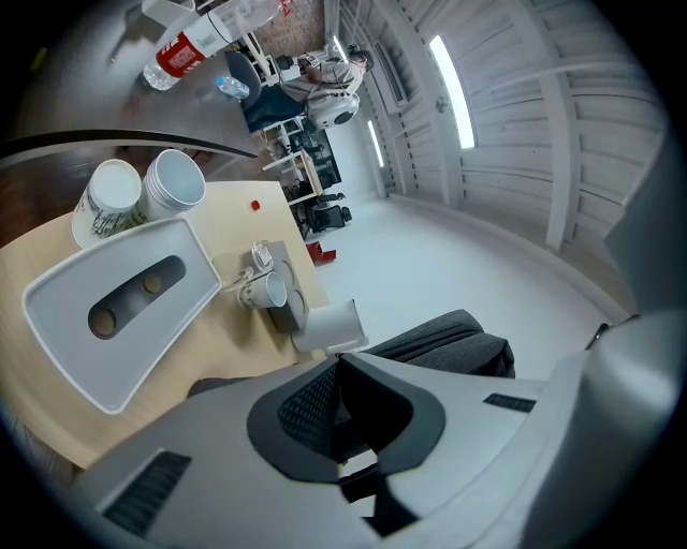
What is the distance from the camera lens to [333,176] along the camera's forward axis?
14.488 feet

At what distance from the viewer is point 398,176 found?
13.286 feet

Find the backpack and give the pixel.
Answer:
(451, 342)

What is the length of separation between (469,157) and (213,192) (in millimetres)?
2952

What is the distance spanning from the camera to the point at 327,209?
333.5 cm

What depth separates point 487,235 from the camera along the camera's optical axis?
4.869ft

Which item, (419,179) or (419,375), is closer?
(419,375)

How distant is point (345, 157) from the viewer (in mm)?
4229

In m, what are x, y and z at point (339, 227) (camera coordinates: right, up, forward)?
(0.001, 0.852, 3.333)

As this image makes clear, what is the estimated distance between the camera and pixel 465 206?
6.805ft

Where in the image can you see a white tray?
[118,311]

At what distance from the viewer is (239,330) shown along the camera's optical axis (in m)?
0.284

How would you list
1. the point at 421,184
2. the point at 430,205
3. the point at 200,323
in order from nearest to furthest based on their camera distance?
the point at 200,323 < the point at 430,205 < the point at 421,184

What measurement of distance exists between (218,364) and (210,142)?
52.0 cm

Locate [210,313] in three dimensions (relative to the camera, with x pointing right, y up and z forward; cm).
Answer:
(-21.9, -7.8, 22.8)

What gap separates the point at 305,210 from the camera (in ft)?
10.262

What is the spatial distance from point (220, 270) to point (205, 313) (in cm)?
8.6

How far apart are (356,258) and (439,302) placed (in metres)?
1.085

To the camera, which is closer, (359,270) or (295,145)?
(359,270)
